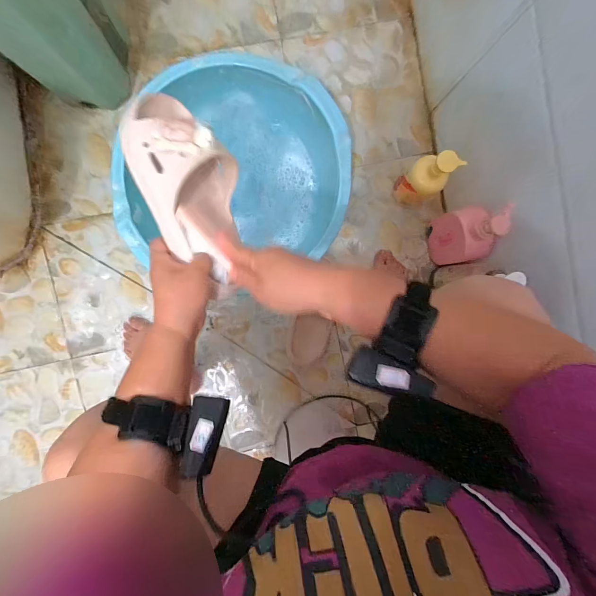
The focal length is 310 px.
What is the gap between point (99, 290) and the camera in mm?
697

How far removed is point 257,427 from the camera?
73.0 centimetres

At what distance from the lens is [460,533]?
0.17 m

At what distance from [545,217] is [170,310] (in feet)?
1.83

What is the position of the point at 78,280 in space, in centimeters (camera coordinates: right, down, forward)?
(-49.1, -4.0, 69.1)

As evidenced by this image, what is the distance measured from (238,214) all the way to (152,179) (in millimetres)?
342

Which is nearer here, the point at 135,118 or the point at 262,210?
the point at 135,118

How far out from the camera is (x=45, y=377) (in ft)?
2.28

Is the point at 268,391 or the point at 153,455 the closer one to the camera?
the point at 153,455

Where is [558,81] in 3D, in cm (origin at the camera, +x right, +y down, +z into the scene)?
(35.4, -29.5, 42.1)

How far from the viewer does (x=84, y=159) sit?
0.68m

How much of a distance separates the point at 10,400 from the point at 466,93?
3.764 ft

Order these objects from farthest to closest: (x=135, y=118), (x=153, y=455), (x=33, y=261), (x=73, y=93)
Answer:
1. (x=33, y=261)
2. (x=73, y=93)
3. (x=135, y=118)
4. (x=153, y=455)

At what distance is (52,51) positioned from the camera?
1.612ft

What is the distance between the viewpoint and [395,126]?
2.401 feet

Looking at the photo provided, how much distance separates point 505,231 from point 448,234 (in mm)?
104

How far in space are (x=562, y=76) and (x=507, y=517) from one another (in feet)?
1.76

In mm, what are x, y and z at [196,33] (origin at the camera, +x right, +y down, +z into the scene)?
(-222, -579, 677)

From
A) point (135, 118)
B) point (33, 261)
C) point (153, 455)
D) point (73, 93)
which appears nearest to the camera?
point (153, 455)

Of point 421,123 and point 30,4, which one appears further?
point 421,123

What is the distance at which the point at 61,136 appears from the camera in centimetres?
66.6

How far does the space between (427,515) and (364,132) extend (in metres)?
0.75

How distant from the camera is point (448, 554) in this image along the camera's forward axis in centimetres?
15.9
